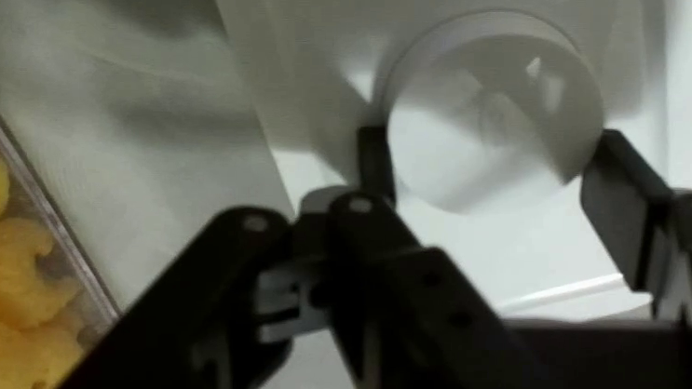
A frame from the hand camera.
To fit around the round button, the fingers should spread 4.8 centimetres.
